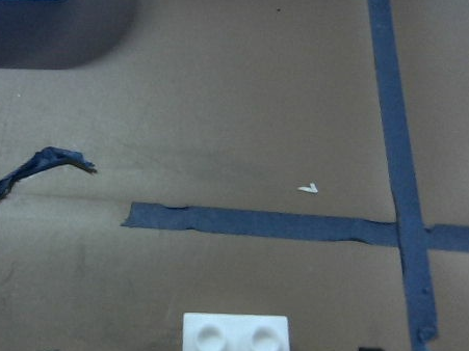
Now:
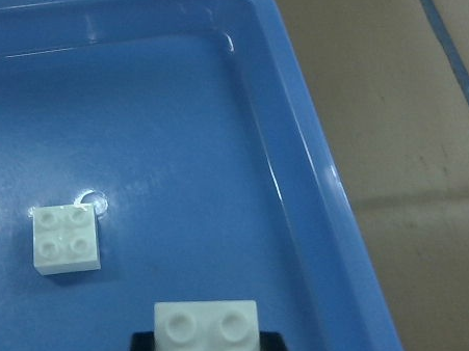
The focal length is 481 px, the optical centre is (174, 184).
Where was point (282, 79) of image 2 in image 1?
out of view
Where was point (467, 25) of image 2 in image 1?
out of view
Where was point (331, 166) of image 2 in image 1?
out of view
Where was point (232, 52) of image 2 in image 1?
out of view
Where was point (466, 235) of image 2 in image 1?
out of view
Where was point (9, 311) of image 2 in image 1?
out of view
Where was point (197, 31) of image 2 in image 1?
out of view
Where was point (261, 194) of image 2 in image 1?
out of view
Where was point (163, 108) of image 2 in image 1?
out of view
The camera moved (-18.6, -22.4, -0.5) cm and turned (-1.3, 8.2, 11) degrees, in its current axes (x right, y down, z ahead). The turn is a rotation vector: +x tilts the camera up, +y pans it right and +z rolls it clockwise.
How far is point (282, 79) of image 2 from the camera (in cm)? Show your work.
Same point in image 1: out of view, so can't triangulate
Depth ~ 27.9 cm
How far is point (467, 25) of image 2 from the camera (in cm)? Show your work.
Same point in image 1: out of view, so can't triangulate
Depth ~ 34.7 cm
